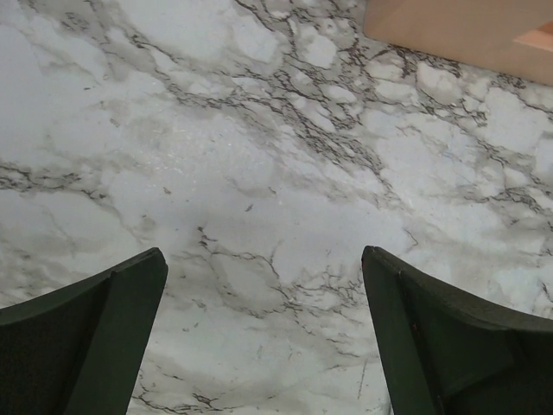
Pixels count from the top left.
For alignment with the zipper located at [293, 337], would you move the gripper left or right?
Zipper not found.
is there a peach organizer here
Yes.
